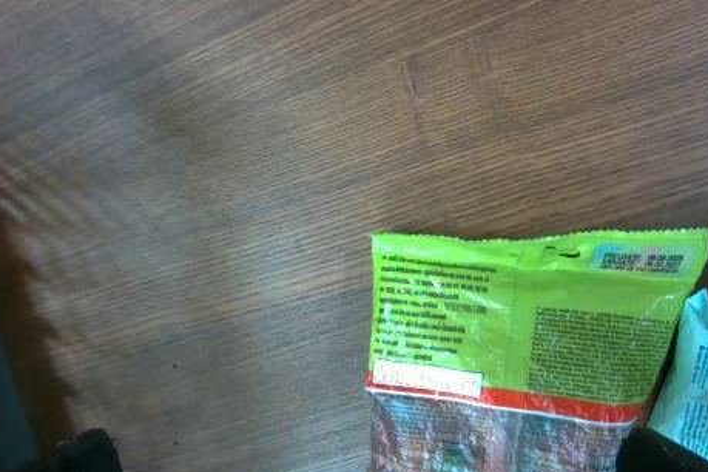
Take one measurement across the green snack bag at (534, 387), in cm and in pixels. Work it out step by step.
True span ≈ 12.1 cm
Endpoints: (369, 375), (645, 396)
Span in the image = √((645 - 369)² + (396 - 375)²) = 277 px
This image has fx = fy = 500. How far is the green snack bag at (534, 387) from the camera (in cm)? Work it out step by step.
Depth = focal length × true span / span in the image = 500 × 12.1 / 277 = 21.8 cm
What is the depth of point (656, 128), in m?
0.23
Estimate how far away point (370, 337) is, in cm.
23.5
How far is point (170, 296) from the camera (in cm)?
27.3
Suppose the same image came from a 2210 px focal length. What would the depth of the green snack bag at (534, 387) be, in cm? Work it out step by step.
Depth = focal length × true span / span in the image = 2210 × 12.1 / 277 = 96.5 cm
